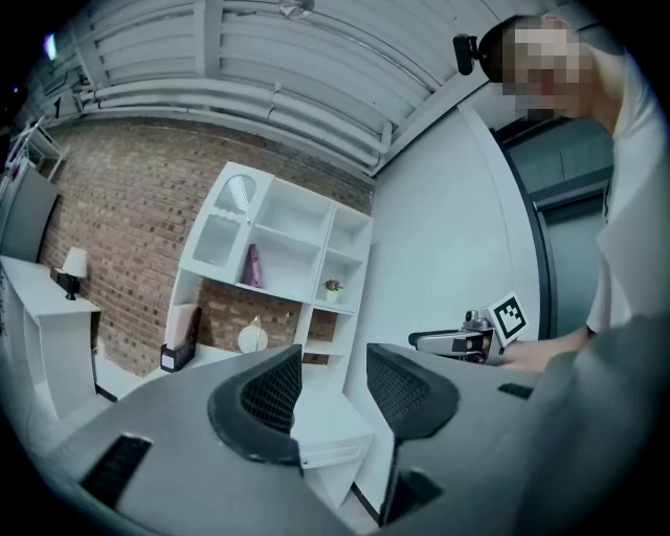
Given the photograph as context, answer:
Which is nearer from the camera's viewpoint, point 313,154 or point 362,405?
point 362,405

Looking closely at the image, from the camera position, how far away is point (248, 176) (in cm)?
75.1

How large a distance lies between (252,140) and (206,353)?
5.534 ft

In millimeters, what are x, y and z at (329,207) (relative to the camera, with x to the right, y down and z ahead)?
(-50, -398, 1019)

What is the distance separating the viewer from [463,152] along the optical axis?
66.4 cm

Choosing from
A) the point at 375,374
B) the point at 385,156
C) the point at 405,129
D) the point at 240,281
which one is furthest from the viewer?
the point at 385,156

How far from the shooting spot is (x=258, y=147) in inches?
43.27

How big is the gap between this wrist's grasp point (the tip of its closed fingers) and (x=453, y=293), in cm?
71.9

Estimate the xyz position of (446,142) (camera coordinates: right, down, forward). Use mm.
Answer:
(755, -856, 786)

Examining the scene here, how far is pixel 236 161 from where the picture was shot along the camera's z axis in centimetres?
101.0

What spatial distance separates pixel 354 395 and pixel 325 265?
0.966 m

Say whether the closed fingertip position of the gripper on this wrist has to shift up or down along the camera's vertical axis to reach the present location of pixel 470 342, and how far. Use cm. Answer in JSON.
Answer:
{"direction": "down", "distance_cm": 6.2}

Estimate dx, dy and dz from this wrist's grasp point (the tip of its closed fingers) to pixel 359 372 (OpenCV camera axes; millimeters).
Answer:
(151, 682, 866)

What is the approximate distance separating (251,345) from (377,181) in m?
1.785

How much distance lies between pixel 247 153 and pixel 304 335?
4.827 feet

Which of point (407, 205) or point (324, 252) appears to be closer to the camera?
point (324, 252)

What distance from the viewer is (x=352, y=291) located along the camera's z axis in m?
1.018

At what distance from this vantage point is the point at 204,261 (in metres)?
0.631

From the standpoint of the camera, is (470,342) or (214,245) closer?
(470,342)

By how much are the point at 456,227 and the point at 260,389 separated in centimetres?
91.2

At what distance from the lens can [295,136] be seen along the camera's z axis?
3.590 feet

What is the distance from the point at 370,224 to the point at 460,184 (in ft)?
1.996

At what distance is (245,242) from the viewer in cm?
71.2

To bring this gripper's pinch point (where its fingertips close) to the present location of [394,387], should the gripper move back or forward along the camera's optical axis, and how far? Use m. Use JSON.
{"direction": "back", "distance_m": 0.034}

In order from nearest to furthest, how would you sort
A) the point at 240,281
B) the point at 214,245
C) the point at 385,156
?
the point at 214,245
the point at 240,281
the point at 385,156

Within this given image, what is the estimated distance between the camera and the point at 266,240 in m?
0.958

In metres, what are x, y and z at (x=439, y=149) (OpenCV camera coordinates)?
(0.723, -0.834, 0.844)
